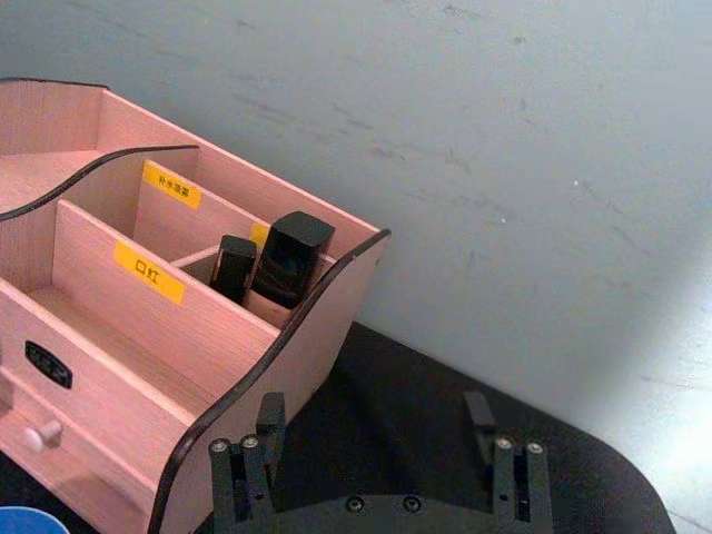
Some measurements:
Q1. Give an estimate of the distance between the spot at (x=451, y=228) and the spot at (x=333, y=298). Use cm. Roughly is fine. Leave out the unit.
A1. 19

Q2. How far off is the spot at (x=333, y=298) from whoever took this picture, in cm? Roughly is fine. Leave out the unit.
A2. 25

Q3. Need depth of the spot at (x=362, y=453) from the camera. Use cm. Roughly is fine. Leave out the unit.
A3. 30

